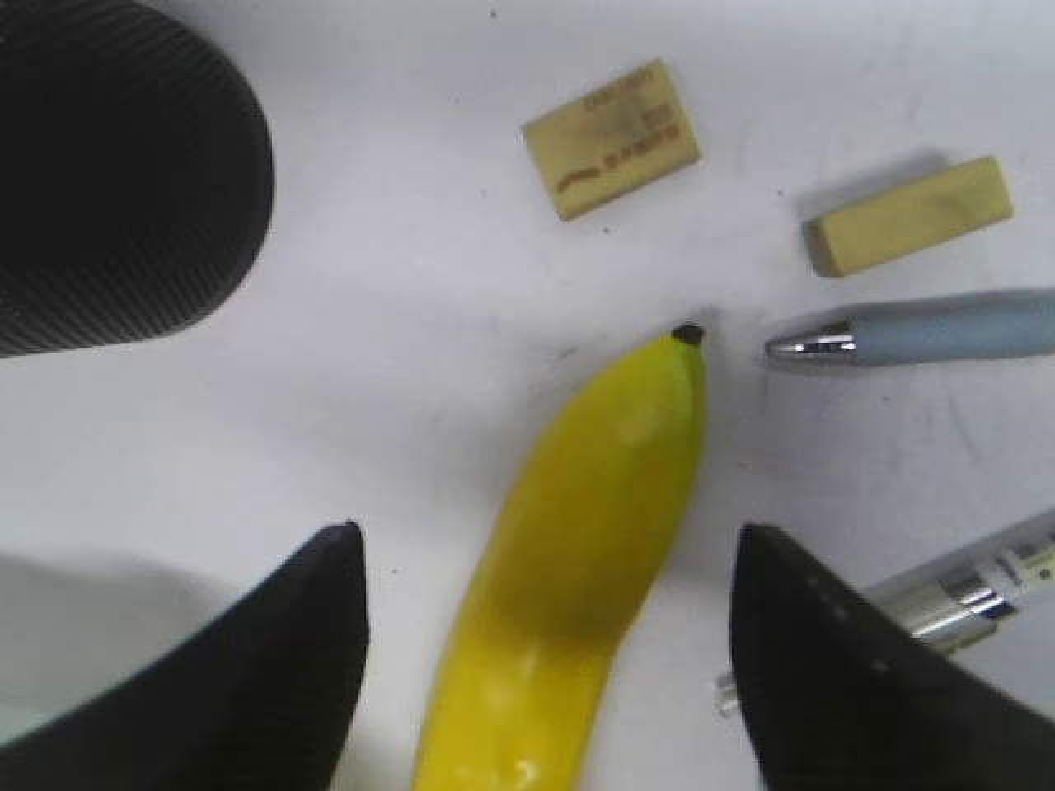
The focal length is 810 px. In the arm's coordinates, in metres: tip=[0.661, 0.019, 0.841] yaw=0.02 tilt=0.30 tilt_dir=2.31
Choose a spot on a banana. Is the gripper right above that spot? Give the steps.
Banana: at (600, 493)
Going straight down, the gripper lands at: (586, 512)
Error right in the picture ≈ 0.002 m
Error up in the picture ≈ 0.004 m
Picture right, in the arm's axes = (cos(yaw), sin(yaw)) = (cos(0.02), sin(0.02)) = (1.000, 0.020)
Picture up, in the arm's axes = (-sin(yaw), cos(yaw)) = (-0.020, 1.000)
Move = error right × picture right + error up × picture up = 0.002 × (1.000, 0.020) + 0.004 × (-0.020, 1.000) = (0.002, 0.004) m
Target = tip + move = (0.661, 0.019) + (0.002, 0.004) = (0.663, 0.023) m
Distance to move = √(0.002² + 0.004²) = 0.004 m
Lined up (within 0.02 m)? 0.004 < 0.02, so yes
